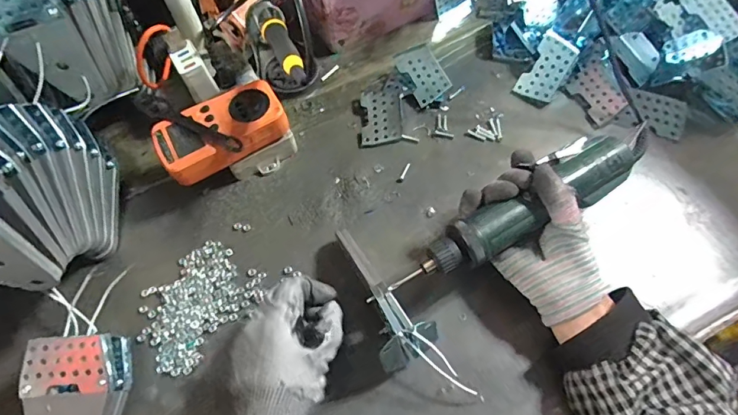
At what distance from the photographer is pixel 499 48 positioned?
583mm

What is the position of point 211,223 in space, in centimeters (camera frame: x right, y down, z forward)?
(-16.6, 1.7, 48.1)

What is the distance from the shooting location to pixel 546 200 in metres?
0.377

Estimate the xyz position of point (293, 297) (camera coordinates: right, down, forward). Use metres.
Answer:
(-0.059, 0.070, 0.355)

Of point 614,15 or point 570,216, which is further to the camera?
point 614,15

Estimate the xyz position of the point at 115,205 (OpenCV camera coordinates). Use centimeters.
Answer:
(-26.8, -0.2, 48.2)

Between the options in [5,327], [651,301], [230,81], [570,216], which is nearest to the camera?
[570,216]

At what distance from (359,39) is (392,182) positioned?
0.221m

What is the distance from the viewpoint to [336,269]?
44.9 cm

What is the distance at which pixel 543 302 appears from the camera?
38.5 cm

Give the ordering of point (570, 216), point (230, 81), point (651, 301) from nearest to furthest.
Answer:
point (570, 216) < point (230, 81) < point (651, 301)

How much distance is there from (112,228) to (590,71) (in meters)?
0.565

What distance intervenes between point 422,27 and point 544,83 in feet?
0.604

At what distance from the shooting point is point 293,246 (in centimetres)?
46.3

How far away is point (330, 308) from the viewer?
0.378 m

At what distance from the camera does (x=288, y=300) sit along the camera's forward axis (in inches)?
13.82

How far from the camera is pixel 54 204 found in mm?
381

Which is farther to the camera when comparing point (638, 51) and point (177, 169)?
point (638, 51)

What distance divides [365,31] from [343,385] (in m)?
0.429

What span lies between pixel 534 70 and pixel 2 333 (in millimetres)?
621

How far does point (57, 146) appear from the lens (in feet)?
1.319

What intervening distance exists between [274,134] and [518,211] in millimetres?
251

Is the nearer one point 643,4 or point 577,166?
point 577,166
